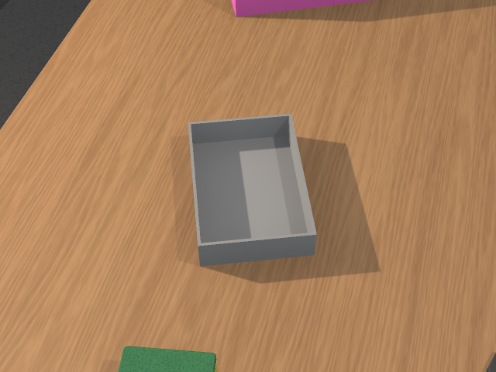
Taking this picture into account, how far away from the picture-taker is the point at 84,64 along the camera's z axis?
0.73 metres

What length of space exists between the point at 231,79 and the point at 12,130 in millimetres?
219

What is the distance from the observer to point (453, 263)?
0.58 m

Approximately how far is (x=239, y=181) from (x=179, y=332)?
0.500 feet

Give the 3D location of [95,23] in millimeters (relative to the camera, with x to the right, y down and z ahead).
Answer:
(-167, -178, 778)

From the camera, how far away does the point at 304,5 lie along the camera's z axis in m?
0.79

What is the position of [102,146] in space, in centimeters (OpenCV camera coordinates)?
(-13.5, -3.6, 66.1)

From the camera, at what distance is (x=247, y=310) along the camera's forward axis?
1.805ft

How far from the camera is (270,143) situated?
658 mm

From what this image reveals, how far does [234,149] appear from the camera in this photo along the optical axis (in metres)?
0.65

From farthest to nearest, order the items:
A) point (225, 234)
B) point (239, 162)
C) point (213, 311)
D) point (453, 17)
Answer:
point (453, 17)
point (239, 162)
point (225, 234)
point (213, 311)

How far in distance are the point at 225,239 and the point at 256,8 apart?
1.006 feet

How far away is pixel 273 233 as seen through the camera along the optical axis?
1.944 ft

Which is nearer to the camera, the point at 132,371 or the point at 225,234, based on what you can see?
the point at 132,371

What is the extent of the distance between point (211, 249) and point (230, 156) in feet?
0.38

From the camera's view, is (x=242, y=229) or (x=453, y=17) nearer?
(x=242, y=229)

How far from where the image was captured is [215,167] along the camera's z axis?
64.0cm

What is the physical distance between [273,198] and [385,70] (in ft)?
0.68

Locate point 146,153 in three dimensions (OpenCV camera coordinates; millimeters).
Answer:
(-94, -30, 655)

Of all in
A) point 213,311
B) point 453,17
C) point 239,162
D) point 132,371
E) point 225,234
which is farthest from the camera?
point 453,17

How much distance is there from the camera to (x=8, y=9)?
92.32 inches

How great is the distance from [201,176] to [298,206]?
0.09 m

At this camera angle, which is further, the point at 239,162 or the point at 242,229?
the point at 239,162
